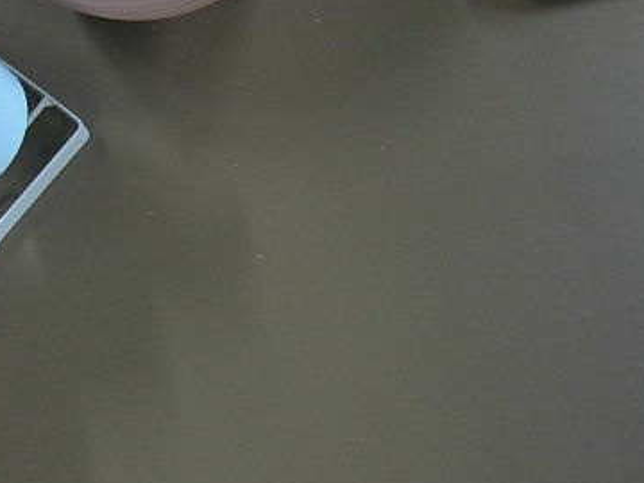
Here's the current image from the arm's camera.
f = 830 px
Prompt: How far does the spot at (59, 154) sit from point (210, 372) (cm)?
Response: ~14 centimetres

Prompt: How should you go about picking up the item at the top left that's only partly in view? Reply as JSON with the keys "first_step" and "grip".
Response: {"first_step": "move the camera so the whole item is in view", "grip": "close gently around it, without squeezing hard"}

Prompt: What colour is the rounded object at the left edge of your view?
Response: Light blue

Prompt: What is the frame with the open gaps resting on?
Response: The plain grey-brown surface

